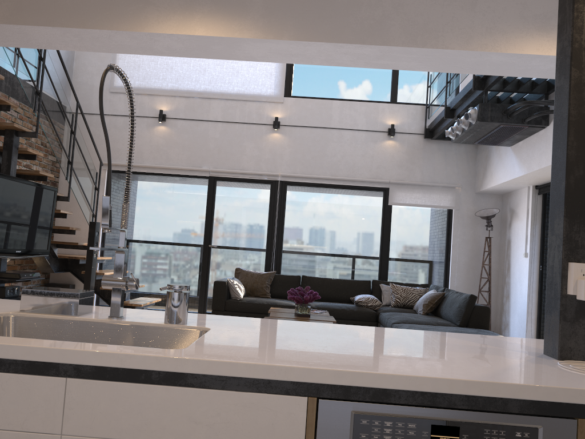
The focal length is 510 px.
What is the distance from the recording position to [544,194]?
6368mm

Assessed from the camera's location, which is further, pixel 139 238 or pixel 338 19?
pixel 139 238

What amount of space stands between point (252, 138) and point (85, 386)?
6566 mm

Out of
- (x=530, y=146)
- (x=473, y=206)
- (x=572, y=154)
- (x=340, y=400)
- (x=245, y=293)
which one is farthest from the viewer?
(x=473, y=206)

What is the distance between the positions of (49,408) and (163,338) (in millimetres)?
500

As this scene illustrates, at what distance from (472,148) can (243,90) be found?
3.50 meters

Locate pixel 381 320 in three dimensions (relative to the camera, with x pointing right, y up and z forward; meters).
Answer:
(1.03, -1.07, 5.83)

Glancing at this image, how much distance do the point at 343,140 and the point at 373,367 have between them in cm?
650

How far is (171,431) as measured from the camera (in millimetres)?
1193

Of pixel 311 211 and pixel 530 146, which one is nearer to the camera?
pixel 530 146

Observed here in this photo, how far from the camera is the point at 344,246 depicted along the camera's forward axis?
24.6 ft

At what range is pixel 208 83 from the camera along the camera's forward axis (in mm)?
7600

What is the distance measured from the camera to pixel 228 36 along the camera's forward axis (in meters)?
3.00

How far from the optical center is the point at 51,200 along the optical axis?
552 cm

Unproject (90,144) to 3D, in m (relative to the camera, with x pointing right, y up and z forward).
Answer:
(-3.03, 1.25, 7.61)

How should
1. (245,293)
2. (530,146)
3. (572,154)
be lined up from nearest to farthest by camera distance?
(572,154)
(530,146)
(245,293)

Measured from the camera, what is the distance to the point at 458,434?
3.86 feet

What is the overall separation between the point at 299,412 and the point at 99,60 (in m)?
7.72

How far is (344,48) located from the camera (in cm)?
304

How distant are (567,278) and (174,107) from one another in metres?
6.89

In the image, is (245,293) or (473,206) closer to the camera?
(245,293)

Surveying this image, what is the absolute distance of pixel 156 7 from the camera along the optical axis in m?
3.02

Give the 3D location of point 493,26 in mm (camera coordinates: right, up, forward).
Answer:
(1175, 1173, 2954)
